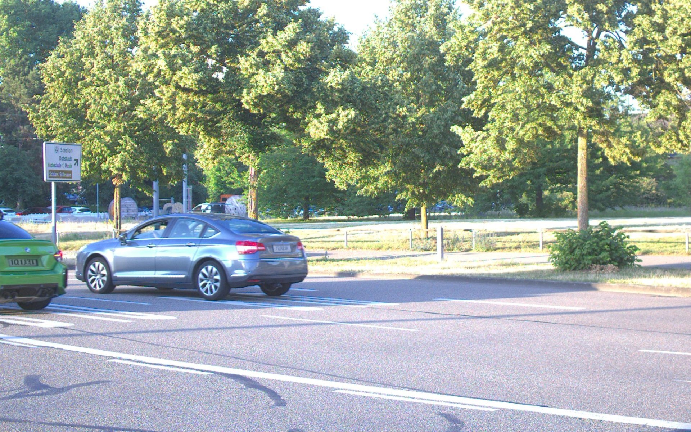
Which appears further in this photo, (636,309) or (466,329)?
(636,309)

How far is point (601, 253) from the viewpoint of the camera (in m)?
26.5

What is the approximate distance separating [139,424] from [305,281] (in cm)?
1185

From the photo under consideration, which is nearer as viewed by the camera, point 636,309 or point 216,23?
point 636,309

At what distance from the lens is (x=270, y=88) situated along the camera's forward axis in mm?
31372

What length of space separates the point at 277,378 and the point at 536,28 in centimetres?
1551

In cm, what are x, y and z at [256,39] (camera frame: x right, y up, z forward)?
(-231, 455, 3286)

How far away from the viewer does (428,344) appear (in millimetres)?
13888

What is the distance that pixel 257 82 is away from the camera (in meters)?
31.6

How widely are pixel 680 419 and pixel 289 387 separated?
10.6 ft

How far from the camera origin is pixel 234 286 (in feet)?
67.1

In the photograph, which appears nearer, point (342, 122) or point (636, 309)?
point (636, 309)

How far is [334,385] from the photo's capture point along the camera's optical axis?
10.6m

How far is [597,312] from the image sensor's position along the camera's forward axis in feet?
61.2

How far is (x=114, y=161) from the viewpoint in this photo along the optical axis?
46.7 meters

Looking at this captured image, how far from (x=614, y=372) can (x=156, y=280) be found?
11529 mm

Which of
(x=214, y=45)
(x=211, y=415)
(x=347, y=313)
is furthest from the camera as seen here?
(x=214, y=45)

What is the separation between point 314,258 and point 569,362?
28.3 feet

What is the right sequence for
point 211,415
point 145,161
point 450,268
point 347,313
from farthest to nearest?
point 145,161, point 450,268, point 347,313, point 211,415

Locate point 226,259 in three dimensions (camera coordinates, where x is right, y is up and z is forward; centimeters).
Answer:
(-195, -80, 2059)

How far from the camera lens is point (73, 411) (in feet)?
30.1

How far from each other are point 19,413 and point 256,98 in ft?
74.6

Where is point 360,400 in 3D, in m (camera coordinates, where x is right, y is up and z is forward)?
(0.14, -1.50, 9.87)
